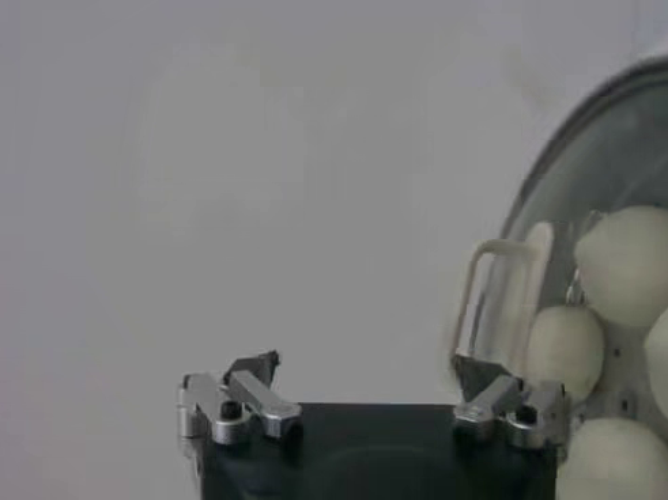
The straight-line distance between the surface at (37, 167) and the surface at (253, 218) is 11.9 in.
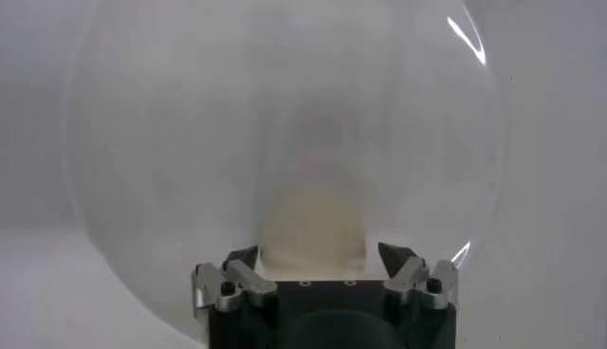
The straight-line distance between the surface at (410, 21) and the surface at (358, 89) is 2.6 in.
